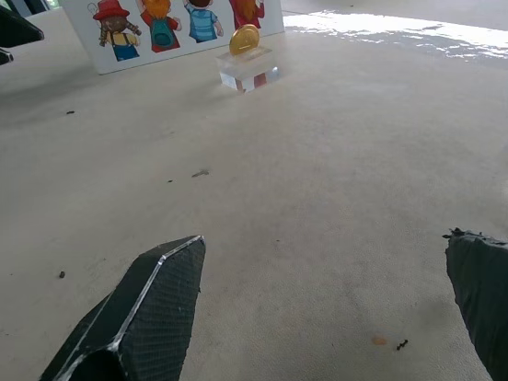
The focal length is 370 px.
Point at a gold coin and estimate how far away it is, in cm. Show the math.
Location: (246, 37)
Opposite edges: (229, 44), (259, 32)
Size in the image = sqrt((259 - 229)^2 + (44 - 32)^2) = 32 px
Actual size: about 2.5 cm
Distance from the camera = focal length * actual size / size in the image = 370 * 2.5 / 32 = 28.9 cm
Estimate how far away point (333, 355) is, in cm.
10.6
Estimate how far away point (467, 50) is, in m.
0.266
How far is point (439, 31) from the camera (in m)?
0.302
